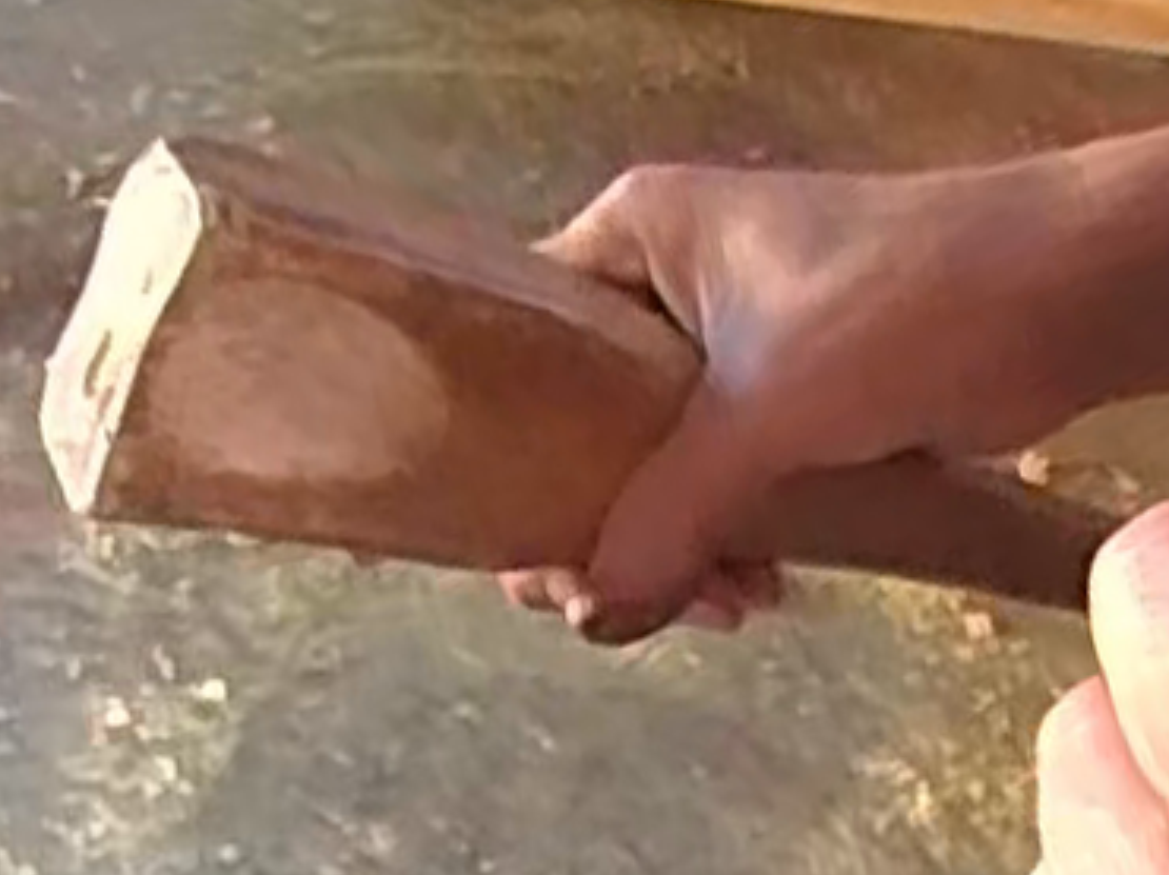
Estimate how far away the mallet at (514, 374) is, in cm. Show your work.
Edge pixels: (42, 380), (1120, 522)
Physical size ≈ 22.7 cm
Apparent size = √((1120 − 42)² + (522 − 380)²) = 1087 px
Focal length ≈ 2130 px
Depth = focal length × physical size / apparent size = 2130 × 22.7 / 1087 = 44.5 cm
